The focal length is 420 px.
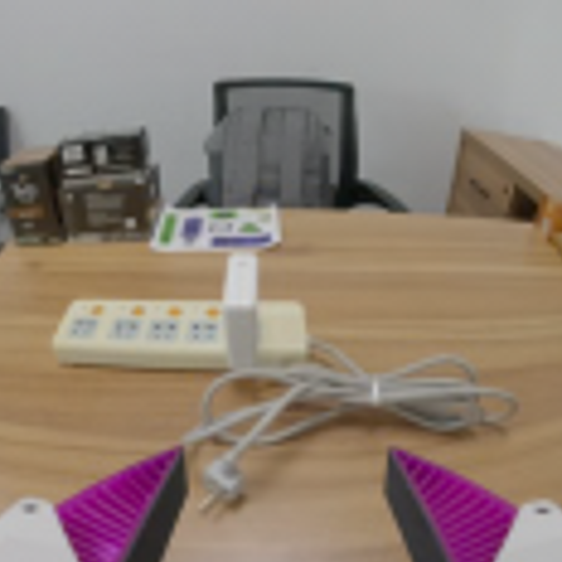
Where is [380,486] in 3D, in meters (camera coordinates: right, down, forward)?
(0.081, 0.168, 0.311)

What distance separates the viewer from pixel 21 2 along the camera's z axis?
124.5 cm

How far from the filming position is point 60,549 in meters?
0.072

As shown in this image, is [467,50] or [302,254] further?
[467,50]

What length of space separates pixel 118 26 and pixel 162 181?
0.728 metres

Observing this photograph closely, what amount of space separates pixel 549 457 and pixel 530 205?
3.077ft

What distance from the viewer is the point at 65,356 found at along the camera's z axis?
0.399m

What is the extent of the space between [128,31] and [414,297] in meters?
1.578

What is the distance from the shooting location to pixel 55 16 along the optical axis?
132.2 cm

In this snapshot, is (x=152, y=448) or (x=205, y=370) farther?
(x=205, y=370)

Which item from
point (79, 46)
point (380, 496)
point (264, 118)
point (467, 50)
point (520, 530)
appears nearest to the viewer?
point (520, 530)

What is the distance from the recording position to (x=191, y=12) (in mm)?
1402

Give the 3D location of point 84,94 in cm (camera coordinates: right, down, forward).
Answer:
(-83.7, -79.8, 154.1)

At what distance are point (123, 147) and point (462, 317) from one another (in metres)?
0.509

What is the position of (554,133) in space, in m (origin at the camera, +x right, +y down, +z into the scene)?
(1.117, -0.619, 1.395)

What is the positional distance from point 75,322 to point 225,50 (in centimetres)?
145.6

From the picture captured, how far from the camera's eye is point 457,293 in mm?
536

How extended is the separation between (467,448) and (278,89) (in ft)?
3.561

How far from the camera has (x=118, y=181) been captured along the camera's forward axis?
570mm

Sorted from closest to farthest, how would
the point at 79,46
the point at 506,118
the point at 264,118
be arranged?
the point at 264,118 < the point at 79,46 < the point at 506,118

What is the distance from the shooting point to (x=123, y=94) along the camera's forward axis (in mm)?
1566

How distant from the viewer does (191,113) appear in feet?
5.402
